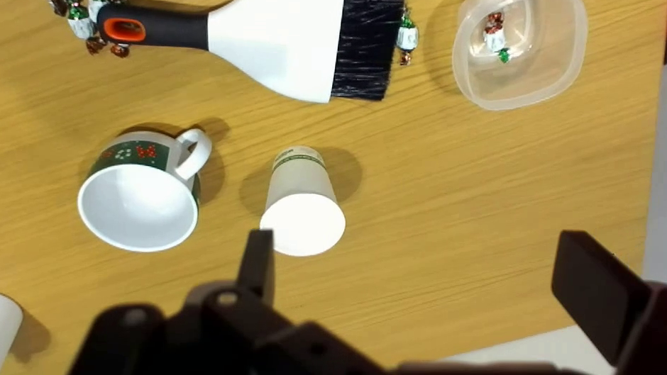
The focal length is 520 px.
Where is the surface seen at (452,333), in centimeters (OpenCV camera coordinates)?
(20.0, 24.8, 88.7)

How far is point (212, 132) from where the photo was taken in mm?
592

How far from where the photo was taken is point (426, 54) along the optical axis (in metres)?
0.558

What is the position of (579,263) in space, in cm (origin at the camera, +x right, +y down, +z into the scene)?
(6.8, 2.1, 14.7)

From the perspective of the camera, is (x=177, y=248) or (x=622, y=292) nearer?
(x=622, y=292)

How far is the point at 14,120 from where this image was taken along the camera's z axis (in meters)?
0.556

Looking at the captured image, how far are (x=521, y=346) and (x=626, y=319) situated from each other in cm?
87.4

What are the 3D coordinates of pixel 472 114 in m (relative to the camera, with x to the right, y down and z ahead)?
(0.162, -0.085, 0.612)

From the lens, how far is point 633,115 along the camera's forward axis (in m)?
0.637

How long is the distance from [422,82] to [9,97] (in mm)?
442

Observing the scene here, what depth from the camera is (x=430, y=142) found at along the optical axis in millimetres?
632

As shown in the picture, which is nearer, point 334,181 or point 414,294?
point 334,181

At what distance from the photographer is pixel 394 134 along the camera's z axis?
61.9 centimetres

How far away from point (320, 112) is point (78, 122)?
0.268 m

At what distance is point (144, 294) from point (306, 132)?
1.187ft

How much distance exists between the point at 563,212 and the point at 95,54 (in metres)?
0.618

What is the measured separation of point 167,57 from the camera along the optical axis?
1.737 ft

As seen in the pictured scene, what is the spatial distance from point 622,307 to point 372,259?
24.77 inches

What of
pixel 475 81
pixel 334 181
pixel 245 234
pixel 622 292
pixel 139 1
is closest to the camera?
pixel 622 292

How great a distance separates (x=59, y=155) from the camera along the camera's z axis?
589 mm

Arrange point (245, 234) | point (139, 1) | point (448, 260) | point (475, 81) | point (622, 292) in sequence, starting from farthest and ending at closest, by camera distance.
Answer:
point (448, 260), point (245, 234), point (475, 81), point (139, 1), point (622, 292)

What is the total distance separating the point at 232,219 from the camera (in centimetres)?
67.7

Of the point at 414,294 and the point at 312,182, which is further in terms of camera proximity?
the point at 414,294
